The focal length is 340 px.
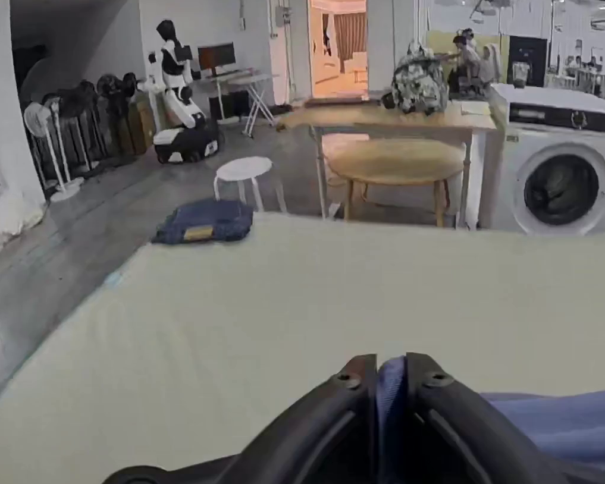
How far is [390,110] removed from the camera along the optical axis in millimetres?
1436

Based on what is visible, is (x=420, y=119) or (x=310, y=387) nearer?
(x=310, y=387)

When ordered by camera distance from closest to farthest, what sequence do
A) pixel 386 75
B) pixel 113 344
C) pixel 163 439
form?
1. pixel 163 439
2. pixel 113 344
3. pixel 386 75

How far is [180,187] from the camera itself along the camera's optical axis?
3052mm

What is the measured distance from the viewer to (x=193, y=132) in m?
3.382

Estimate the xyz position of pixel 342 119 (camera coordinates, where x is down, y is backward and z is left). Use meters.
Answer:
(-0.527, -1.393, -0.162)

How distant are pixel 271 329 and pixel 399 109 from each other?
4.003 feet

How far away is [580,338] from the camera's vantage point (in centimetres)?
45.4

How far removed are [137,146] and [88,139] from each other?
2.650ft

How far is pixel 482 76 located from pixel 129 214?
17.428 ft

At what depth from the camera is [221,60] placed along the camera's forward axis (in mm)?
4792

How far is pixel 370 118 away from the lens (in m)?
1.374

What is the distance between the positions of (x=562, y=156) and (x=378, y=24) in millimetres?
5285

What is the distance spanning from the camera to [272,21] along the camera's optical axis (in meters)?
5.075

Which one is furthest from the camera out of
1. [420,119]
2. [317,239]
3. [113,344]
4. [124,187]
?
[124,187]

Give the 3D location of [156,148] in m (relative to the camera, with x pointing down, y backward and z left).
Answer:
(-0.968, -3.478, 1.647)

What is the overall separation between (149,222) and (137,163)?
1.849 meters

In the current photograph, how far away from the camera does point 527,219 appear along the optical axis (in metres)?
1.226

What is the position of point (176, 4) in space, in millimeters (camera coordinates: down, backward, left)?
(-3425, -4128, 2115)

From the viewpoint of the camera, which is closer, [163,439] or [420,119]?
[163,439]

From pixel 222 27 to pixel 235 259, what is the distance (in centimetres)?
574.8

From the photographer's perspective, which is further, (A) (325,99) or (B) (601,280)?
(A) (325,99)

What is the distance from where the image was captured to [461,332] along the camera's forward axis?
545mm
